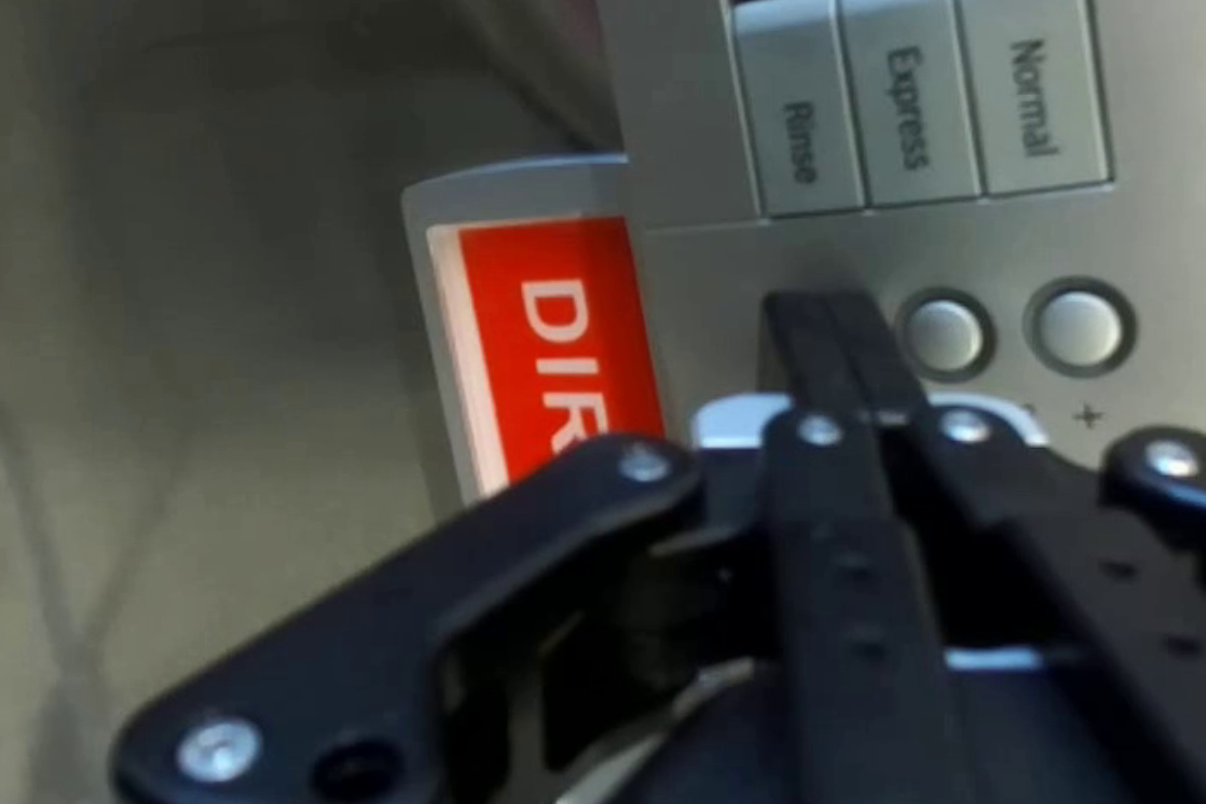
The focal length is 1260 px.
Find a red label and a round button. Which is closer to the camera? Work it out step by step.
Red label: at (547, 267), depth ≈ 22.0 cm
Round button: at (945, 327), depth ≈ 17.4 cm
Compare the depths: 17.4 < 22.0
Answer: round button
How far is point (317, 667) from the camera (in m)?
0.093
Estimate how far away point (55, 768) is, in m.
0.397
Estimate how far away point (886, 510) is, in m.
0.107
